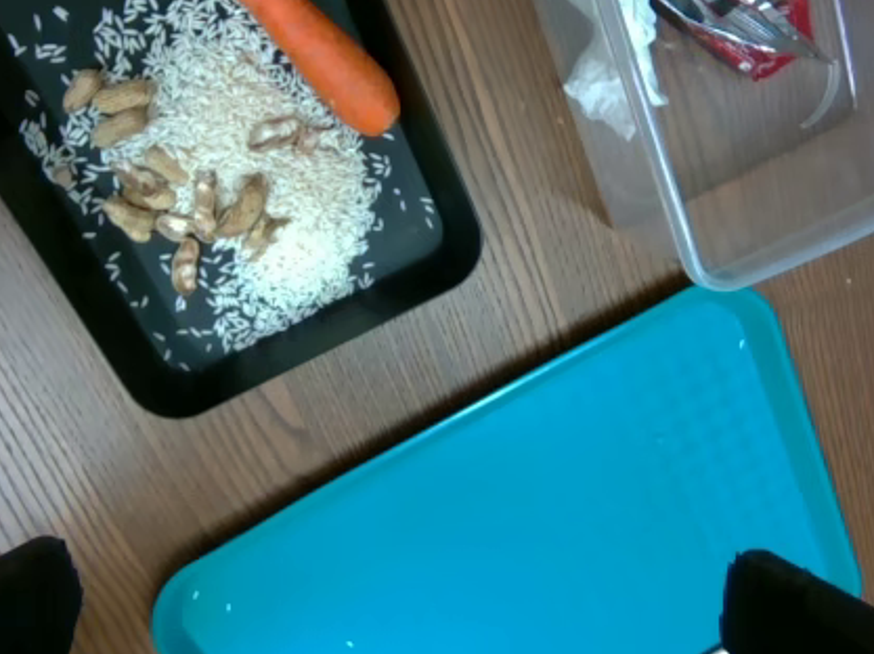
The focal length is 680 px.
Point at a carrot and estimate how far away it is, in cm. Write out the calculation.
Pixel: (338, 68)
Endpoints: (286, 52), (324, 13)
Apparent size = sqrt((324 - 286)^2 + (52 - 13)^2) = 54 px
Physical size: about 2.4 cm
Depth = focal length * physical size / apparent size = 680 * 2.4 / 54 = 30.2 cm
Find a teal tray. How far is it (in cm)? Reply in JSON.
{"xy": [491, 575], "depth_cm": 43.2}
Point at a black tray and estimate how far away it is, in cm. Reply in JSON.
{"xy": [183, 376], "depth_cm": 36.0}
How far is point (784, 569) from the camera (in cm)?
8.4
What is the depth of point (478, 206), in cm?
36.6
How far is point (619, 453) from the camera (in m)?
0.422
